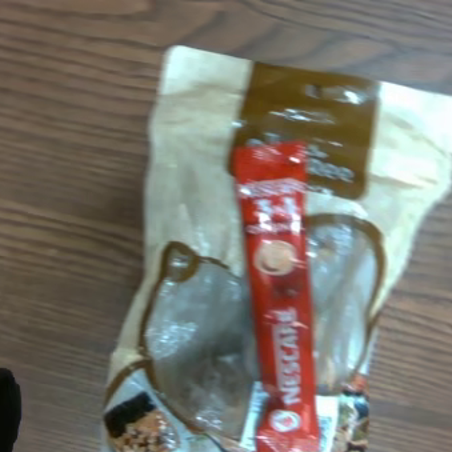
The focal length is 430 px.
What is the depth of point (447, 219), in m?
0.233
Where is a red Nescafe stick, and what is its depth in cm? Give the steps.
Position in the image: (270, 166)
Edges: (252, 301), (309, 298)
Apparent span = sqrt((309 - 252)**2 + (301 - 298)**2) = 57 px
Real span ~ 2.7 cm
Distance from the camera = focal length * real span / apparent span = 430 * 2.7 / 57 = 20.4 cm
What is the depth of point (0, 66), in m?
0.232
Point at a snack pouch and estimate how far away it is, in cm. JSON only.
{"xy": [302, 158], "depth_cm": 20.2}
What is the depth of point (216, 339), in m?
0.226
